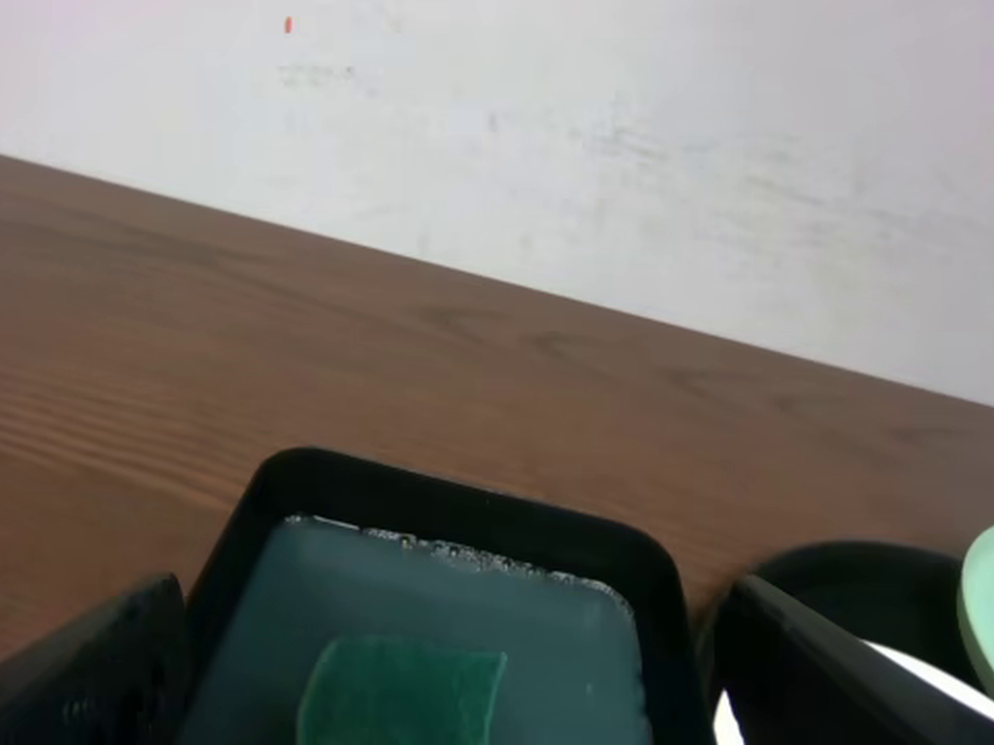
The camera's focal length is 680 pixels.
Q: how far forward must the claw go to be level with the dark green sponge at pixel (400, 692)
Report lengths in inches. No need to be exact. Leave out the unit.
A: 3
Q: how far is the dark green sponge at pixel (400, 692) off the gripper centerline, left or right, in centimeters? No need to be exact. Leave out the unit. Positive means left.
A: +2
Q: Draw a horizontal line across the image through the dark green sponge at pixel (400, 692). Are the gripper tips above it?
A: yes
